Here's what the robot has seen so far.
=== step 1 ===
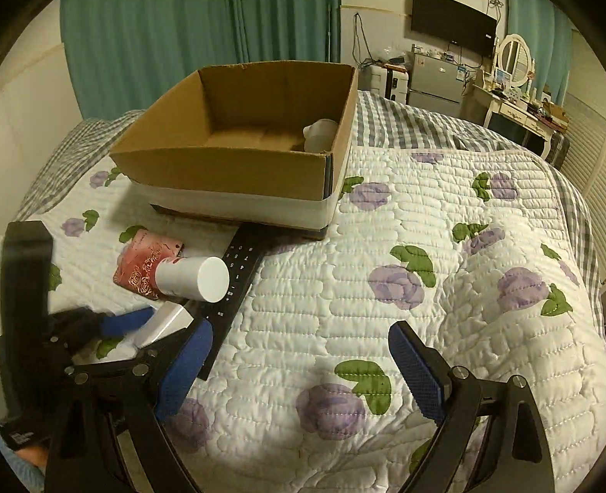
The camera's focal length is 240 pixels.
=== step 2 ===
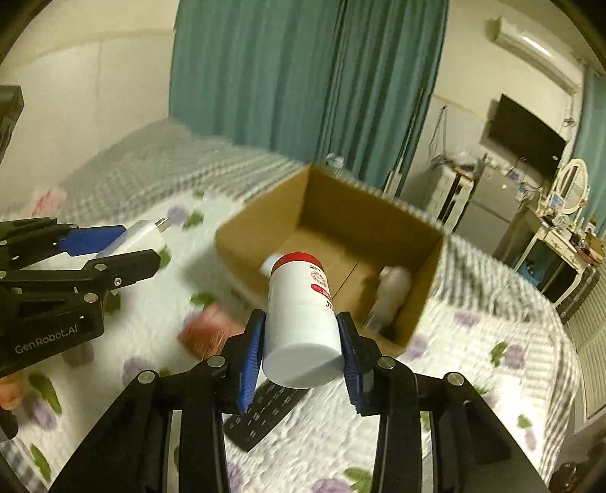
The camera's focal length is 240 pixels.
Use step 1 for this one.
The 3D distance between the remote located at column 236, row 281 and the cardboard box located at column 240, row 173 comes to 8.5 cm.
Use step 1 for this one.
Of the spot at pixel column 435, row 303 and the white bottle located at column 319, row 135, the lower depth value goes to the spot at pixel column 435, row 303.
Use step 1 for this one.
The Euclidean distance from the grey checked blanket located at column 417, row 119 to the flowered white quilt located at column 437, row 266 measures 26.2 cm.
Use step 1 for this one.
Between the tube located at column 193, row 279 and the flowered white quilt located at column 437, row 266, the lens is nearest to the tube.
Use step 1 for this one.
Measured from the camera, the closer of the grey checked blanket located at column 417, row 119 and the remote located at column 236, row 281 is the remote.
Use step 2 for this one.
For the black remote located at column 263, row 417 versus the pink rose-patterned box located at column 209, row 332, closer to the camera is the black remote.
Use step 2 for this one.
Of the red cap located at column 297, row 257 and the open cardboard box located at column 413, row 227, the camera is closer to the red cap.
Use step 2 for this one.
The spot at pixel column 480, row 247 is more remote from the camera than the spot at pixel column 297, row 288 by 134.5 cm.
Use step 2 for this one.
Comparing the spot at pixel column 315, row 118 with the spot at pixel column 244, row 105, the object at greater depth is the spot at pixel column 315, row 118.
